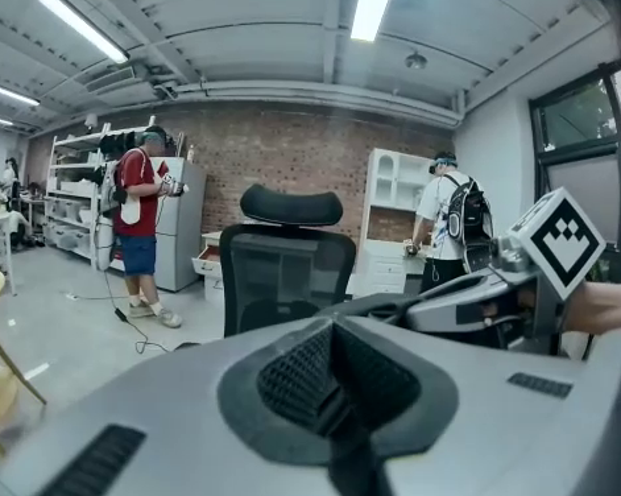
less depth (the spot at <199, 246> vs the spot at <400, 78>)	The spot at <400, 78>.
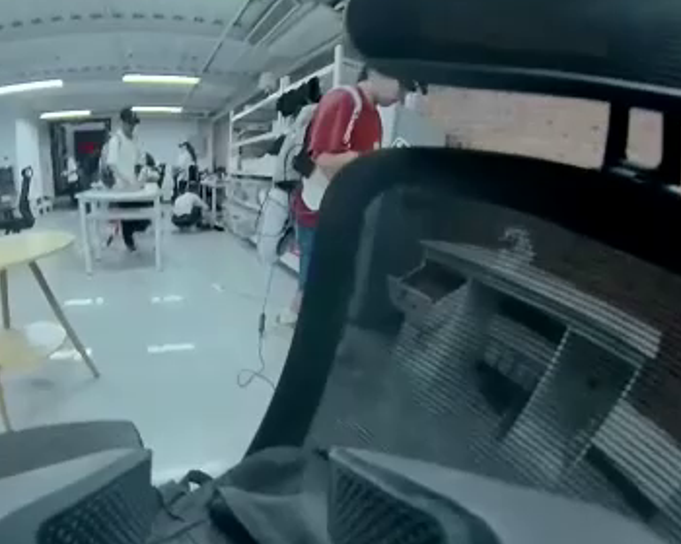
less depth (the spot at <427, 440> vs the spot at <156, 403>)	The spot at <427, 440>.
